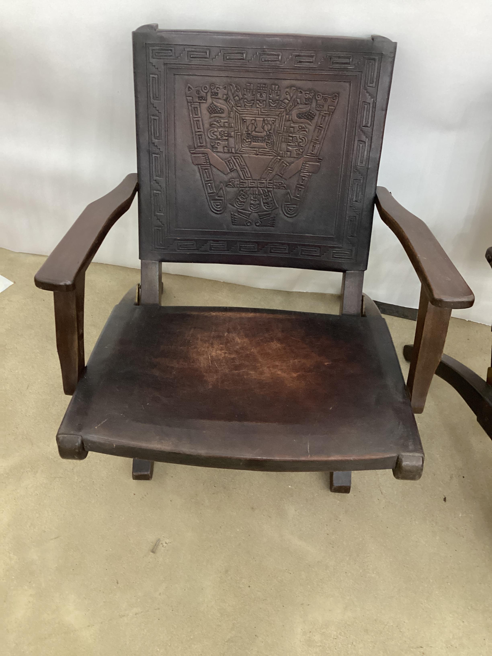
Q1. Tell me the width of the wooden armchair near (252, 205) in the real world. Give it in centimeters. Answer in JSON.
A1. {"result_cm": 72.7}

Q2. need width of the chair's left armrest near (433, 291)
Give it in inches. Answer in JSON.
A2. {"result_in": 2.9}

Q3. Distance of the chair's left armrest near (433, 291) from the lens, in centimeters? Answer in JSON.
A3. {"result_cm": 109.3}

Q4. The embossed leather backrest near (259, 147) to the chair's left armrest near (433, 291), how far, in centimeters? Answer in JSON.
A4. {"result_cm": 45.9}

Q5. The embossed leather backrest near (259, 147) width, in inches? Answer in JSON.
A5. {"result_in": 17.1}

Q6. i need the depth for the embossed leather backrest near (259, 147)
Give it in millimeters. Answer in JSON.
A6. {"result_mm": 1368}

